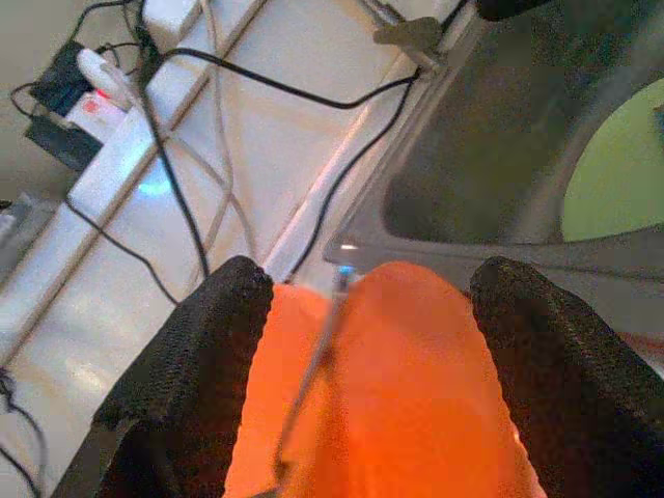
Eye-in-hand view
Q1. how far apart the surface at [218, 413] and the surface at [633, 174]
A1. About 421 mm

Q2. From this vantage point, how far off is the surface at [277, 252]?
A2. About 486 mm

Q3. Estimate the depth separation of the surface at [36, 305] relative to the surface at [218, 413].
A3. About 342 mm

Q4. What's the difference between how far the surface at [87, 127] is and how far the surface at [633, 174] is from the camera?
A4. About 100 mm

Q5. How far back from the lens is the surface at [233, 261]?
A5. About 99 mm

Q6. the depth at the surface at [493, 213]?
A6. About 440 mm

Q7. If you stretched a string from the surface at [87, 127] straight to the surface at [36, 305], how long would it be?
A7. About 202 mm

